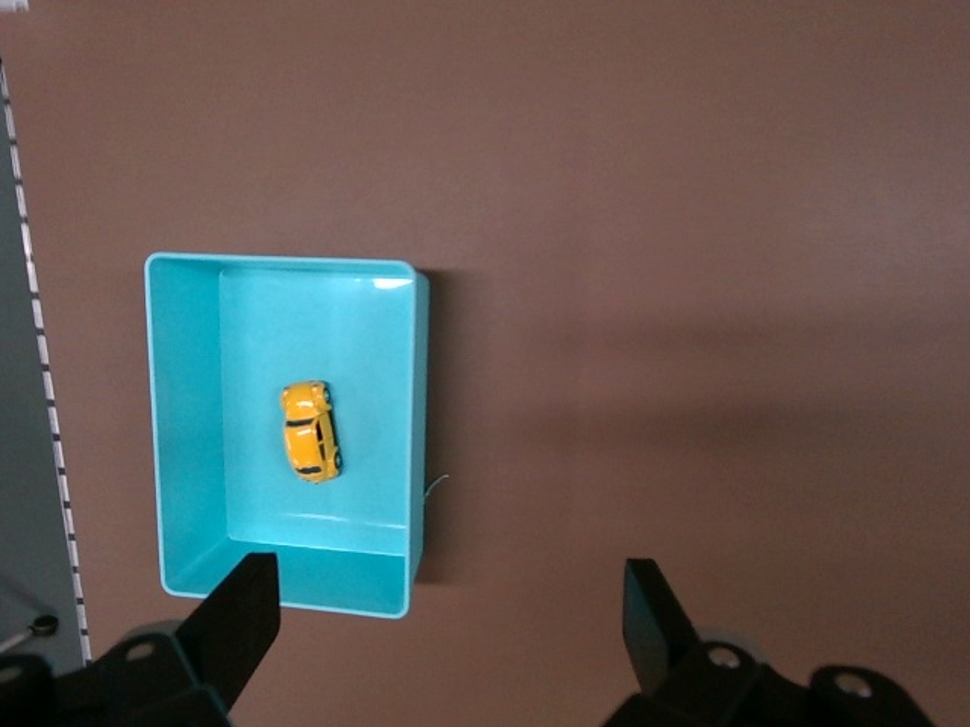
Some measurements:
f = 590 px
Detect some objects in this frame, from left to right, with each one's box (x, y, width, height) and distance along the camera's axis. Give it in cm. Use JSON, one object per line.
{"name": "blue plastic bin", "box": [146, 253, 283, 365], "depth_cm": 62.4}
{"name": "yellow toy car", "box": [280, 380, 63, 103], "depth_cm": 59.7}

